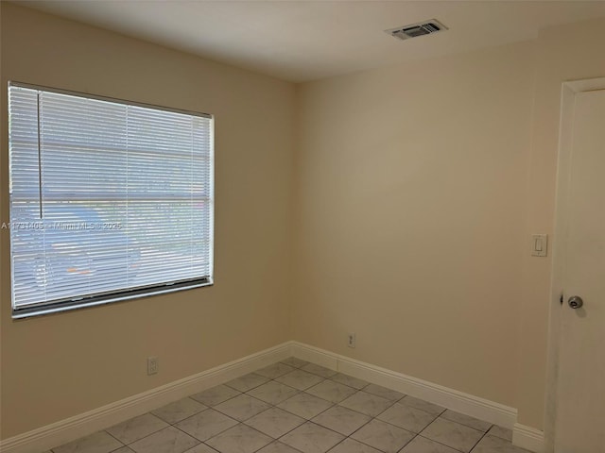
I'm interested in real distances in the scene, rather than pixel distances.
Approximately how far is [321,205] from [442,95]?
4.49 ft

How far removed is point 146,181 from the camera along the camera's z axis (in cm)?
307

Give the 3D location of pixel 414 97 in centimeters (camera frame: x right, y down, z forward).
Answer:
(84, -97, 336)

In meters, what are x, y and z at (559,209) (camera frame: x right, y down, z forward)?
(1.51, -0.10, 2.63)

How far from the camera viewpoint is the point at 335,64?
3465mm

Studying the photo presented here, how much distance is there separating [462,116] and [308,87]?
1.48 m

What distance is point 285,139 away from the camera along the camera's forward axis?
4082 millimetres

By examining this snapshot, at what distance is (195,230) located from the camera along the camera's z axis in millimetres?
3424

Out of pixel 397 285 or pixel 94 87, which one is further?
pixel 397 285

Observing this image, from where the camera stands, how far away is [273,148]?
3.96m

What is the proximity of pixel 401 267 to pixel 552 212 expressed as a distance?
117cm

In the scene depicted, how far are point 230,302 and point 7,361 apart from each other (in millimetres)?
1605

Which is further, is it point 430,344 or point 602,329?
point 430,344

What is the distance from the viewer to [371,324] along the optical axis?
3705mm

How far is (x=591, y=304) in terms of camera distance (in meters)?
2.55

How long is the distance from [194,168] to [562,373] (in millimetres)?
2794

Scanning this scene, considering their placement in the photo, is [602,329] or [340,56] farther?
[340,56]

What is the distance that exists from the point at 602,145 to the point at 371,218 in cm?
165

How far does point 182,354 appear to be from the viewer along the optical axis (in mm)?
3365

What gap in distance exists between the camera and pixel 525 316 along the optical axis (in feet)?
9.17

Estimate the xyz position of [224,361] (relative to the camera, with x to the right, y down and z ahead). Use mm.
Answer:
(-642, 1116, 3674)
